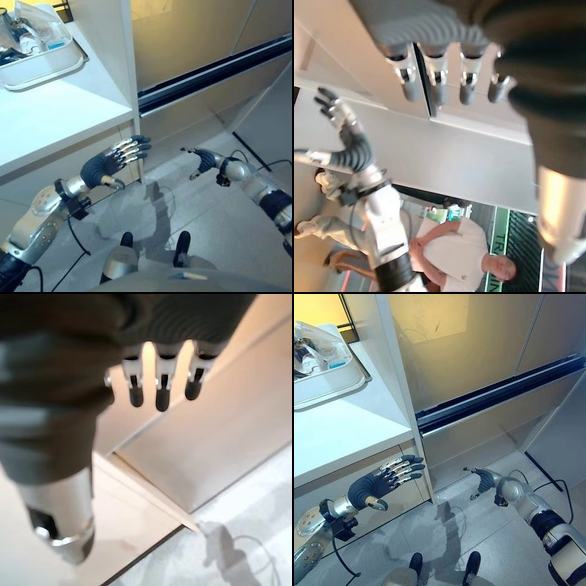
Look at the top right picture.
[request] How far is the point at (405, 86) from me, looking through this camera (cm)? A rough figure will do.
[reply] The point at (405, 86) sits about 17 cm away.
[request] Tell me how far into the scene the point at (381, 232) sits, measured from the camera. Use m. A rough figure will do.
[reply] The camera is 0.29 m from the point at (381, 232).
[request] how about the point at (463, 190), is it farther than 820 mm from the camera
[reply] Yes
